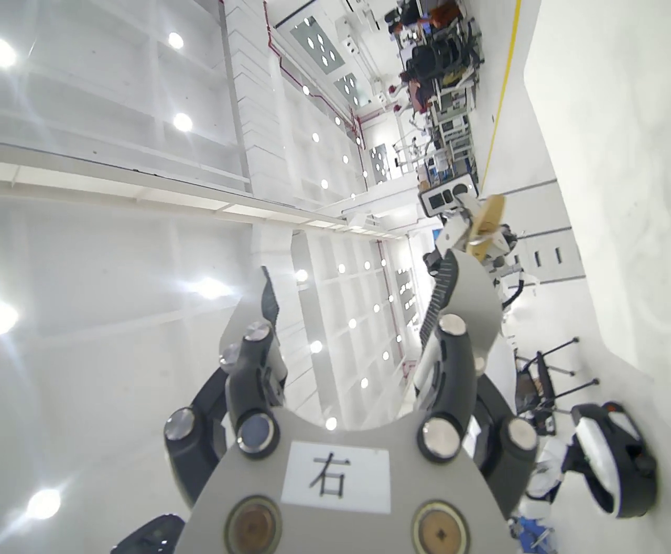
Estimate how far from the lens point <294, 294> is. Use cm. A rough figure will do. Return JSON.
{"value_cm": 421}
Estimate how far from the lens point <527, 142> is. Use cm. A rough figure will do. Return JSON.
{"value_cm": 252}
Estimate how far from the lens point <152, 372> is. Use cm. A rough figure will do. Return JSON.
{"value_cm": 267}
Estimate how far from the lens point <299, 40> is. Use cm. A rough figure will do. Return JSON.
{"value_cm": 507}
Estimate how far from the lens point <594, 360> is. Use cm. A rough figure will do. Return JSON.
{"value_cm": 195}
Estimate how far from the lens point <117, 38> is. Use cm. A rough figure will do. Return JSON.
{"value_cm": 288}
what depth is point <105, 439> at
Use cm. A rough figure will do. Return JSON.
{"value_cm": 220}
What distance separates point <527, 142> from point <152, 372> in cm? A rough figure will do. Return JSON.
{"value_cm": 473}
